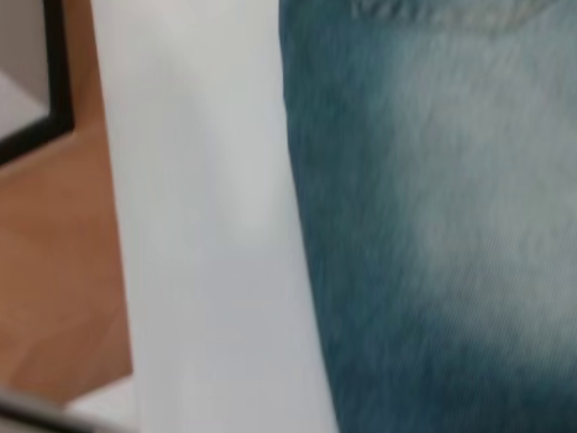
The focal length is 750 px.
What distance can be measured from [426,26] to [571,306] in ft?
0.406

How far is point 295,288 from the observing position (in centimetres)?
27.7

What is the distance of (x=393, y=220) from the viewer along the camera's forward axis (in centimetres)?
27.3

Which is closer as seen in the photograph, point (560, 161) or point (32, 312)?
point (560, 161)

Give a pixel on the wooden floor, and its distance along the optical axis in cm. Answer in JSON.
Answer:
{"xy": [27, 264], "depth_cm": 133.2}

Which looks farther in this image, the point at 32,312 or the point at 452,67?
the point at 32,312

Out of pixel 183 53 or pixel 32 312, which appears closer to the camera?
pixel 183 53

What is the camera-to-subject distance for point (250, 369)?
0.890ft

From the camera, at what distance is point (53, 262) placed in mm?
1309

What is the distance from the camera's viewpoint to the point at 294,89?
310mm

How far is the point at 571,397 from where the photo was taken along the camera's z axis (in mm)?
227

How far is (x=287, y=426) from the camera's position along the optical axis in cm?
25.7

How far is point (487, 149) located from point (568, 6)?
0.062 meters

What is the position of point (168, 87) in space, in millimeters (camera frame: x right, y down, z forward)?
(-55, -59, 343)

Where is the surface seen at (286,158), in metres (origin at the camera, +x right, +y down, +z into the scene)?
(-0.001, -0.023, 0.302)

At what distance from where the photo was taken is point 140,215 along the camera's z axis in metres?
0.320

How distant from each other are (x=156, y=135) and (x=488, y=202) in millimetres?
152

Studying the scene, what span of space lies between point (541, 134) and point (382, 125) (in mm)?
59
